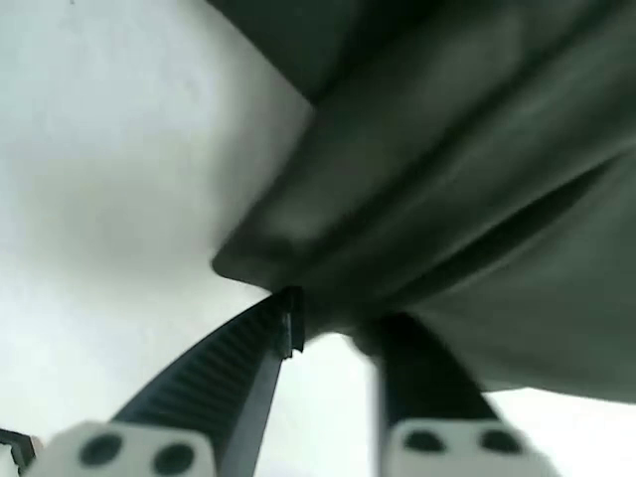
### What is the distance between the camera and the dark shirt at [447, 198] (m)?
Approx. 0.114 metres.

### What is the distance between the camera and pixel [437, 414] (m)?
Approx. 0.084 metres.

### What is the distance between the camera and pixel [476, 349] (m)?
Approx. 0.147 metres.

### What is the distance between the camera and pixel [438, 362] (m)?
Approx. 0.101 metres.

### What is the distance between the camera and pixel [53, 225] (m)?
Approx. 0.139 metres.

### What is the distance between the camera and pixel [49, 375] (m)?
Approx. 0.177 metres.

